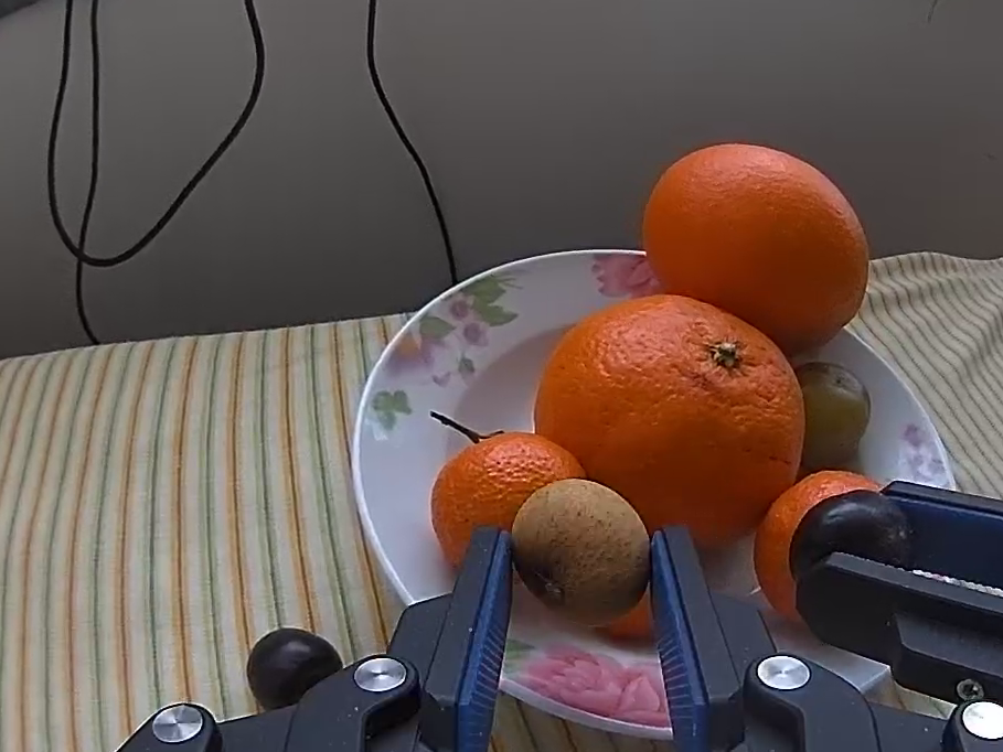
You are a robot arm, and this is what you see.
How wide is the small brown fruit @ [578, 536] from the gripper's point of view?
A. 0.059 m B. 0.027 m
B
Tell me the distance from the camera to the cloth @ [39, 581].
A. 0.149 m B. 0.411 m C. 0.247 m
A
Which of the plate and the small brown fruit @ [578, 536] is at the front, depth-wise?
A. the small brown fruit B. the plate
A
